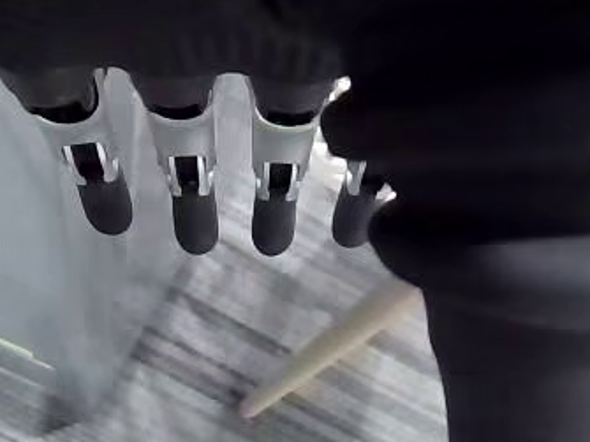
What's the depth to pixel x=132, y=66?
8.4cm
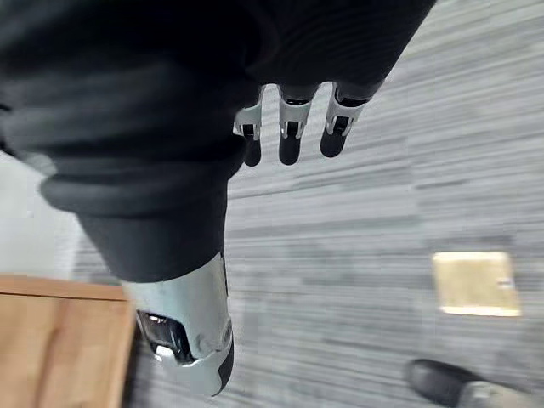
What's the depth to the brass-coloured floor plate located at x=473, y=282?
46.9cm
